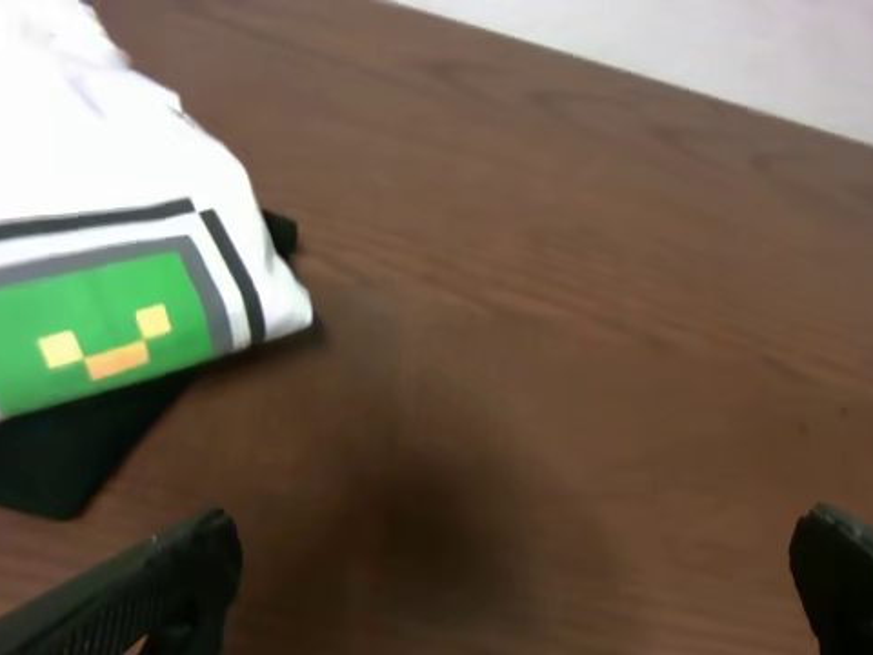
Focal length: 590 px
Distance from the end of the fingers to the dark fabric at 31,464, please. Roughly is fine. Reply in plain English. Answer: Around 20 cm to the dark fabric at 31,464.
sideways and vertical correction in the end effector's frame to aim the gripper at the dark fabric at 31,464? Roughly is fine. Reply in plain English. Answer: You'd move 17 cm to the left and 6 cm down.
